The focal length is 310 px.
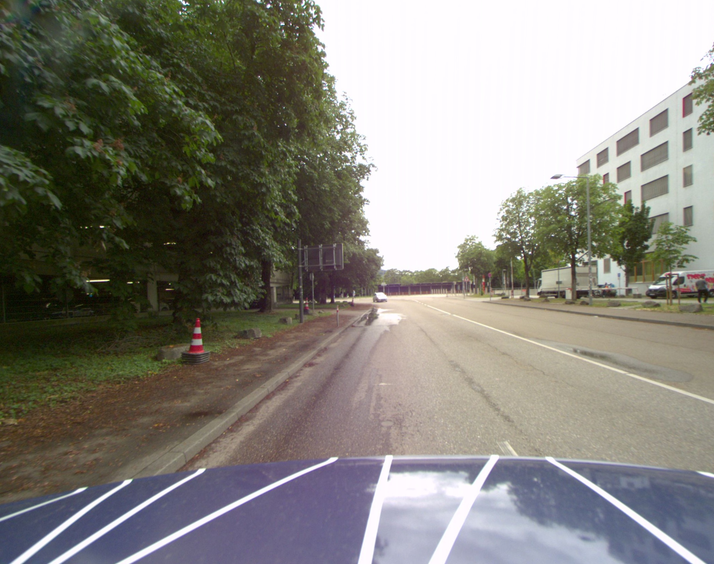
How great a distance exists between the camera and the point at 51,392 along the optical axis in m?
5.38

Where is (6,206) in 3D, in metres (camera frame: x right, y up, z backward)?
(-2.96, 0.63, -3.07)

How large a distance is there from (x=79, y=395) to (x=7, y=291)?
1.86m

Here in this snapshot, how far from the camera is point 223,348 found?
30.7 feet

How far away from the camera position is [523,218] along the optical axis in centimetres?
2890

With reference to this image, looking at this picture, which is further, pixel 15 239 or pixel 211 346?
pixel 211 346

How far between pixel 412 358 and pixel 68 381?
6.61m

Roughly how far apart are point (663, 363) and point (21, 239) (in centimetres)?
1105

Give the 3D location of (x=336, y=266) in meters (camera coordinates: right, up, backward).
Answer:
(-0.93, 0.72, -15.89)

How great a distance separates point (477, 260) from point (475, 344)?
39.0 metres

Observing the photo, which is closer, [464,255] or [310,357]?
[310,357]

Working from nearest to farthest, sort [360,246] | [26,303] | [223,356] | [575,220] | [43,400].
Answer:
[26,303], [43,400], [223,356], [575,220], [360,246]

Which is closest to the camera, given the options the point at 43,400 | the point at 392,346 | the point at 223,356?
the point at 43,400

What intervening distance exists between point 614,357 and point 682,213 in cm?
3529

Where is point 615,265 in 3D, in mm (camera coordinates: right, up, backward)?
(33382, 2123, -36951)

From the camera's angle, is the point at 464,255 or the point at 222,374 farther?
the point at 464,255

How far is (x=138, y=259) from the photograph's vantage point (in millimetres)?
8563

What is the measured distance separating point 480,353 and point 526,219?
2593 cm

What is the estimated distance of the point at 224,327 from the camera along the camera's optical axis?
1311 cm

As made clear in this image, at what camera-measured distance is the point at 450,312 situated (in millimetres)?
22057

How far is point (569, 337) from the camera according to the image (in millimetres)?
9314

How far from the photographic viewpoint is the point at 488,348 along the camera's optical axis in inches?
330

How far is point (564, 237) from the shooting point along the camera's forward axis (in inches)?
913
